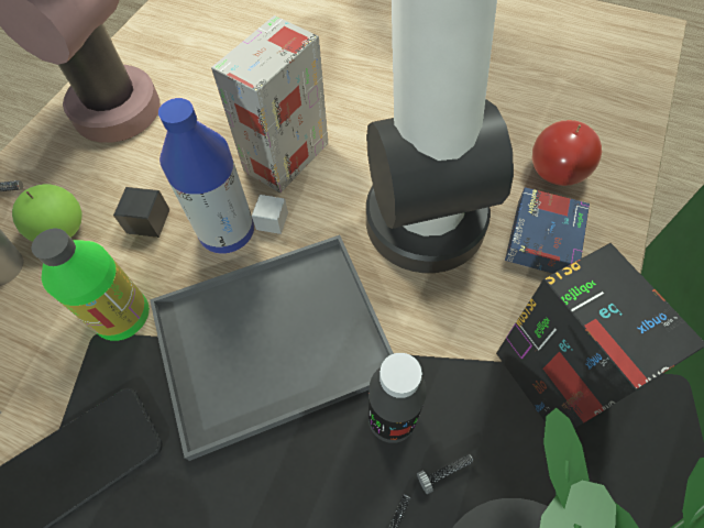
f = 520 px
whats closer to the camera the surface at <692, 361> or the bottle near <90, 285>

bottle near <90, 285>

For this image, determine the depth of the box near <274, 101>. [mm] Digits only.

531

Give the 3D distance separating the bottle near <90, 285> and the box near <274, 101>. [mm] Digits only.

249

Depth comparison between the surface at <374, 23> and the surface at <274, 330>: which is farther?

surface at <374, 23>

